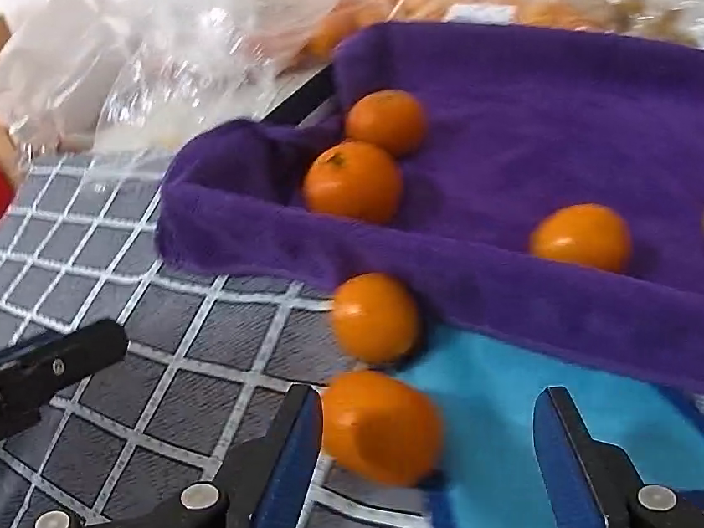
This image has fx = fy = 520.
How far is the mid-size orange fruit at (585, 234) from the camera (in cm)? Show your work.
True size ≈ 3.5 cm
Endpoints: (536, 227), (631, 242)
Size in pixels = sqrt((631 - 536)^2 + (242 - 227)^2) = 96 px
Depth = focal length * true size / size in pixels = 520 * 3.5 / 96 = 19.0 cm
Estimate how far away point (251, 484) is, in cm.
7.9
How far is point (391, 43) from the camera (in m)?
0.334
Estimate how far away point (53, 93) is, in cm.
44.5
